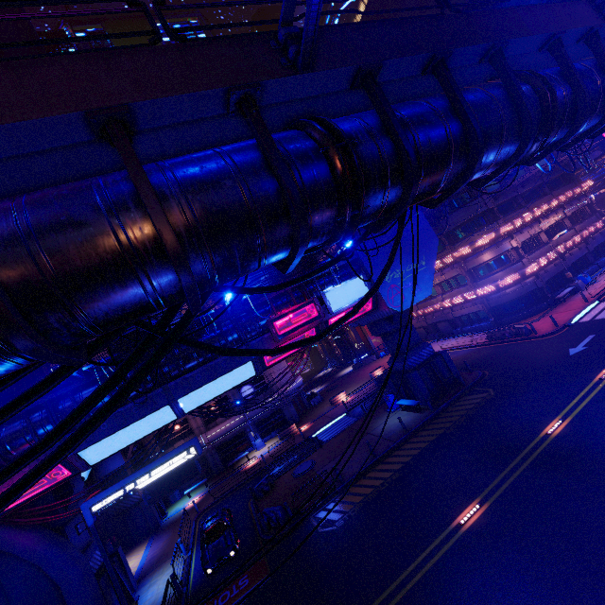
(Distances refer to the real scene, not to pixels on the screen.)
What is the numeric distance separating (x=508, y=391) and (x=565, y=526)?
35.7 ft

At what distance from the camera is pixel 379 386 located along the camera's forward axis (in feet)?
113

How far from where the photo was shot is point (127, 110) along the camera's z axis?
10.1 feet

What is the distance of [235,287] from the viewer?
494cm

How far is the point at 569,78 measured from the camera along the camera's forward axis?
20.2 feet

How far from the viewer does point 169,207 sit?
3.26 meters

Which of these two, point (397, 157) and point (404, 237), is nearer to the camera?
point (397, 157)

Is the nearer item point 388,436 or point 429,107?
point 429,107

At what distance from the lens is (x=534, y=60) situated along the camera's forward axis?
6852 mm

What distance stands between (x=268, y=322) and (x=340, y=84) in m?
15.1

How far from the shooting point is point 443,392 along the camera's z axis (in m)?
22.4

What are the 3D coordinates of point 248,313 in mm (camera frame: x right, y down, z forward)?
(-3394, 679, 18891)

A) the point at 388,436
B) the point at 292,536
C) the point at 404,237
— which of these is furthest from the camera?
the point at 404,237

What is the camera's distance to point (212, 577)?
1678 centimetres

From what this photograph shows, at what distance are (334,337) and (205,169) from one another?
5799 cm

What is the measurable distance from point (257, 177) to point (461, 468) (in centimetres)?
1699

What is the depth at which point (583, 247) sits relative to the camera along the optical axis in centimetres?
3416

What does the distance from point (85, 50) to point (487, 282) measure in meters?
36.1

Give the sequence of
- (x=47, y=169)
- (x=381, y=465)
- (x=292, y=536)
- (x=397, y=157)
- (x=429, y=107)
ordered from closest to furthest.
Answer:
1. (x=47, y=169)
2. (x=397, y=157)
3. (x=429, y=107)
4. (x=292, y=536)
5. (x=381, y=465)

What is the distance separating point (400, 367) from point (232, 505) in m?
17.7

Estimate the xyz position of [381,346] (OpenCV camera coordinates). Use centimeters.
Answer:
(1321, 736, 5062)

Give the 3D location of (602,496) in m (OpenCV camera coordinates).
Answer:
(9.98, 6.46, 10.05)
